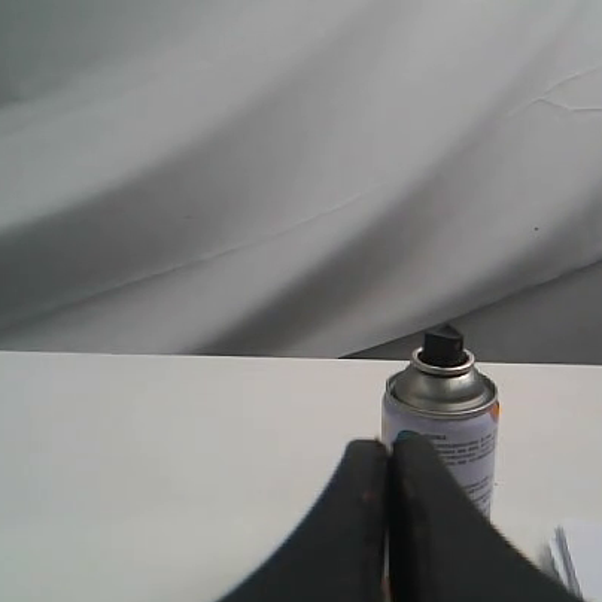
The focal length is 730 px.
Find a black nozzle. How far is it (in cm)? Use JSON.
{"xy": [443, 343], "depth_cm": 35.5}
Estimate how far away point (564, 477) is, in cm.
52.7
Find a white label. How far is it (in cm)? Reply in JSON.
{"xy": [464, 443], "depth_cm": 34.9}
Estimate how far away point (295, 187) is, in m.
0.875
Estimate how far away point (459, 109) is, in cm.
85.2
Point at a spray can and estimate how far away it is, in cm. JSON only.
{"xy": [440, 398], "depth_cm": 34.9}
